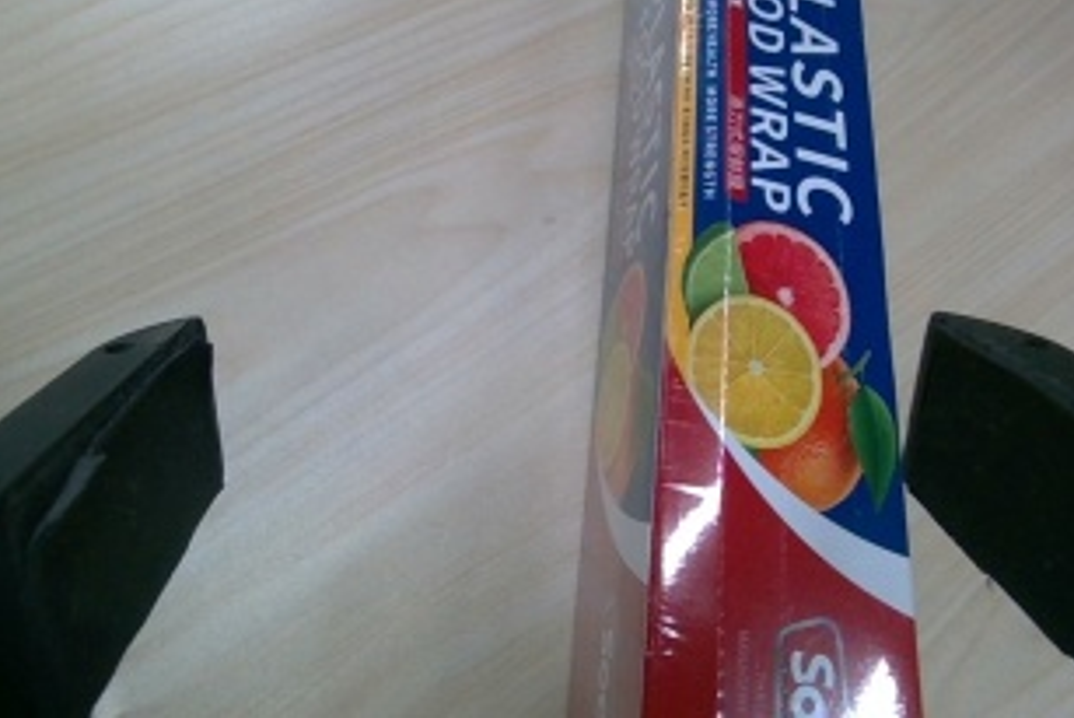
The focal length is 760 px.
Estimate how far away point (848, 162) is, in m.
0.177
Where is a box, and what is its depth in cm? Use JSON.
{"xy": [746, 586], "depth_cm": 13.6}
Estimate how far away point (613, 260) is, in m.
0.209
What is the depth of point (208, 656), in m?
0.169
